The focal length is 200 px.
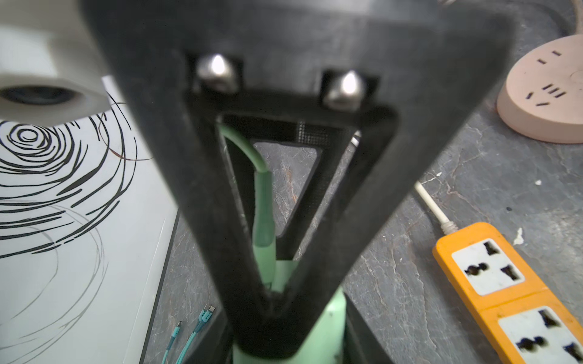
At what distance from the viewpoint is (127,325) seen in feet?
1.21

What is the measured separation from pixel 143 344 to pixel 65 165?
0.33 meters

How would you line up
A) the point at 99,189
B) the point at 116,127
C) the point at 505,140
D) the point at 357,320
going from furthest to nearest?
1. the point at 116,127
2. the point at 99,189
3. the point at 505,140
4. the point at 357,320

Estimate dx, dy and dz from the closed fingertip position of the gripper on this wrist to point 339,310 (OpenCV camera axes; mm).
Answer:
(18, -10, -24)

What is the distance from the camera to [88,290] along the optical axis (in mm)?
336

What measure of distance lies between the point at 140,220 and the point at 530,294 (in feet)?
1.82

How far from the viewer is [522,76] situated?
0.686 feet

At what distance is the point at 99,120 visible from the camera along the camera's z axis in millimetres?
392

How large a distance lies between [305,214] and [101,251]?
43.9 centimetres

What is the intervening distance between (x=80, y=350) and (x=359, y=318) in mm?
470

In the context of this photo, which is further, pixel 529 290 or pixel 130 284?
pixel 130 284

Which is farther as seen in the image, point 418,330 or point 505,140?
point 505,140

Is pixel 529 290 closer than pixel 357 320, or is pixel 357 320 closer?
pixel 357 320

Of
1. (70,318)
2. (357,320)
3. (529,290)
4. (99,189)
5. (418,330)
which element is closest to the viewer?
(357,320)

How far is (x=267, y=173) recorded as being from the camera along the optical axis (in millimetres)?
71

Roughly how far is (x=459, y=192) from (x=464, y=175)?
2.0 centimetres

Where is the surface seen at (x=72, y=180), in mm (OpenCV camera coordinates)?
(-368, -6, 344)

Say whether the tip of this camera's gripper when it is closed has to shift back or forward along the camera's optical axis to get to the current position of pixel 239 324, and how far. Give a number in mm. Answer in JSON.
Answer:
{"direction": "back", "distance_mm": 39}

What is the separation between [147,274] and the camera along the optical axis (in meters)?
0.41

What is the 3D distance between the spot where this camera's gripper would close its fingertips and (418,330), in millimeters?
180

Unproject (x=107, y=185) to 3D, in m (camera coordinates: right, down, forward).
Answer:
(-0.344, 0.001, 0.383)

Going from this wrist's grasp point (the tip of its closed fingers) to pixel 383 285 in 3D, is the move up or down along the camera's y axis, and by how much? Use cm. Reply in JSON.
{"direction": "down", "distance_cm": 5.2}

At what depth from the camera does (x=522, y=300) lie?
6.02 inches

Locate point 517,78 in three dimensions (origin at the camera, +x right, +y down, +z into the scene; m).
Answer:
(0.237, -0.103, 0.211)

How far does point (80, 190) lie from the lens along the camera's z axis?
0.35 m

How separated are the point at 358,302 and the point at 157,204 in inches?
17.39

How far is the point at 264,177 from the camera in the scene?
0.230ft
